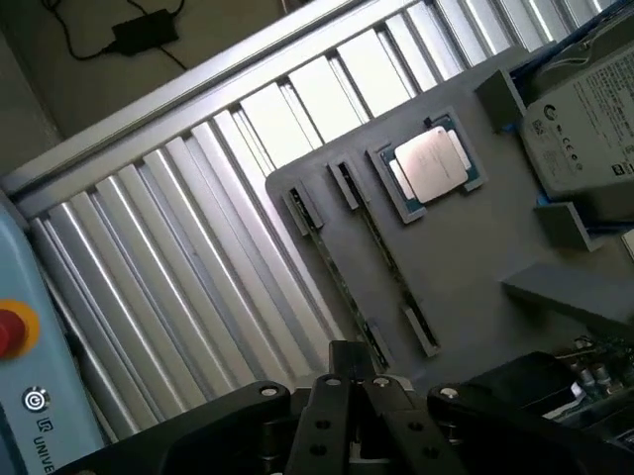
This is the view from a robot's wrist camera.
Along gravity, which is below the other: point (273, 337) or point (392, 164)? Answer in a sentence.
Point (273, 337) is lower.
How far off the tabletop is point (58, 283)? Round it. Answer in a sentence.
It's 0 cm up.
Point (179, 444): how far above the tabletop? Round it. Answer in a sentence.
Its height is 21 cm.
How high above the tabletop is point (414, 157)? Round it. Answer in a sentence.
It's 2 cm up.
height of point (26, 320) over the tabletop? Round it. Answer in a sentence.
It's 4 cm up.
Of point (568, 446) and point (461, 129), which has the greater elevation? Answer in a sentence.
Point (568, 446) is higher.
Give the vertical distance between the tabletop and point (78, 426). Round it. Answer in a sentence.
Its height is 4 cm.
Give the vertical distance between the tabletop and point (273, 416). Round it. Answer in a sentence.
It's 19 cm up.
